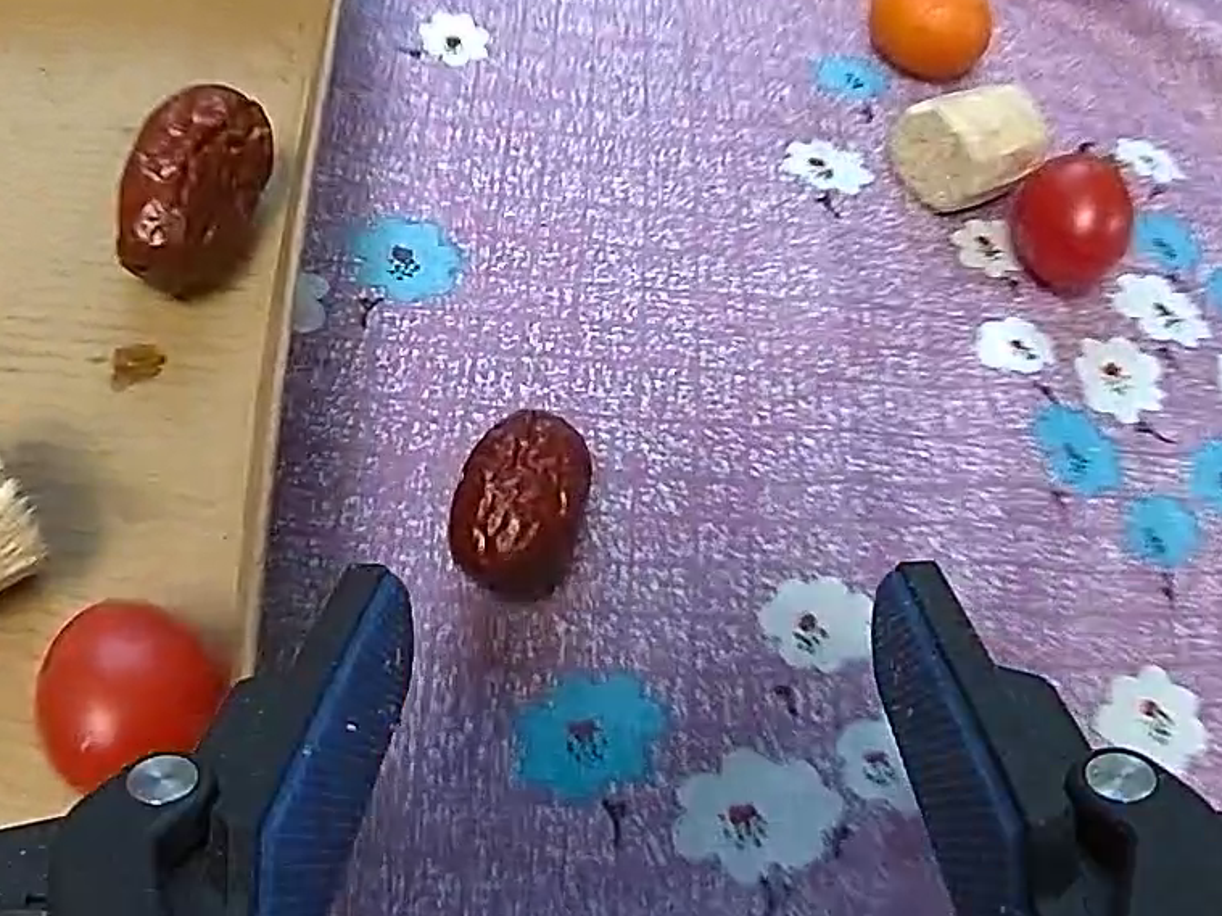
### With the gripper at the image centre, which of its sides is less likely to bump the pale chunk, right or left?
left

### To move the pale chunk to the centre of the picture, should it be slid right or left?
left

### If this image were mirrored top-to-bottom, would the tomato at (1073,222) then be to the left or right of the loose red date?
right

### After turning this image a quarter turn clockwise, is the loose red date above or below the tomato at (1073,222)?
above

